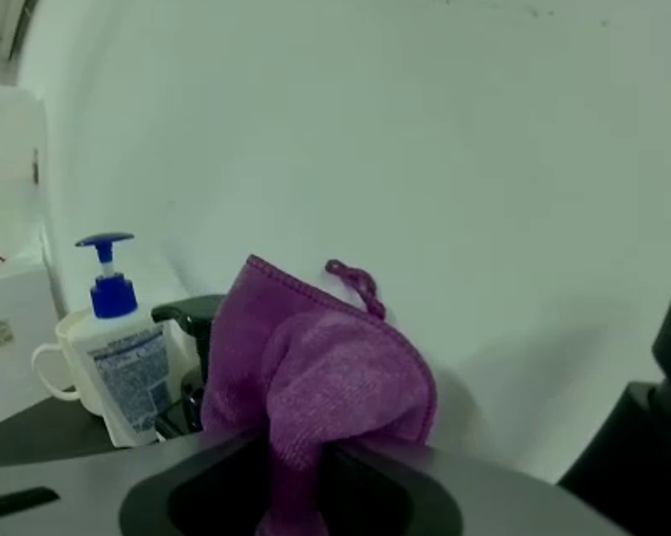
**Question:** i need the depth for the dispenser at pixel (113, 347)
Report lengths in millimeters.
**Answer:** 125 mm

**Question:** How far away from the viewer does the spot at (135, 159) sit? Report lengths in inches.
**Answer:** 7 in

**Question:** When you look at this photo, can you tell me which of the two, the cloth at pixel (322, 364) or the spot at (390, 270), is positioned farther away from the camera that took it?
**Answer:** The spot at (390, 270)

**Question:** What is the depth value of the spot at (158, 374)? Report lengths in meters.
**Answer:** 0.16 m

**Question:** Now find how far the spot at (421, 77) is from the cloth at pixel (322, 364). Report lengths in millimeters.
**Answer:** 118 mm

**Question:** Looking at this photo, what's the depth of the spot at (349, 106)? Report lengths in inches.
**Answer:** 4 in

